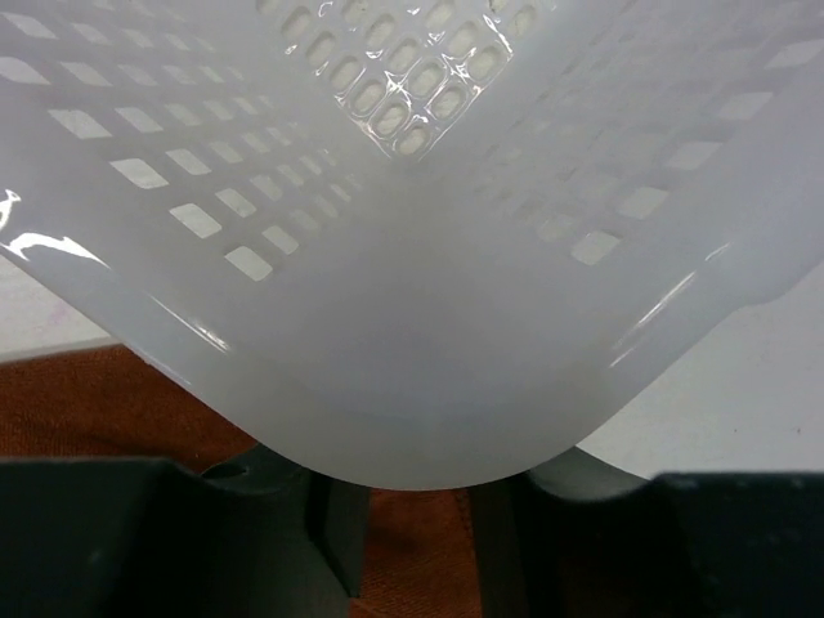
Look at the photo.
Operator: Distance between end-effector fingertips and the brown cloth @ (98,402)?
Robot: 11.2 cm
